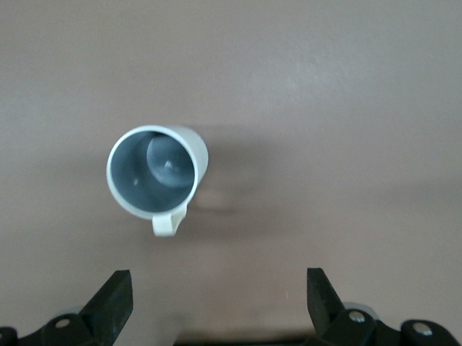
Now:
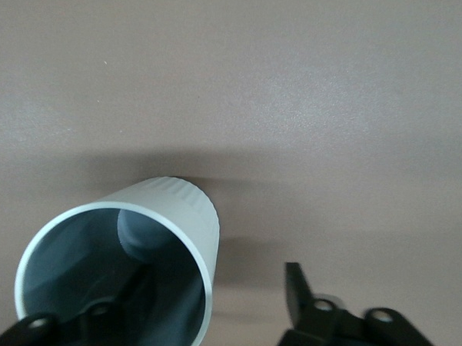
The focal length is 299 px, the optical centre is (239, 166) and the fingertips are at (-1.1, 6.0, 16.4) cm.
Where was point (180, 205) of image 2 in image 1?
[181, 128]
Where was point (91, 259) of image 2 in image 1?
[133, 168]
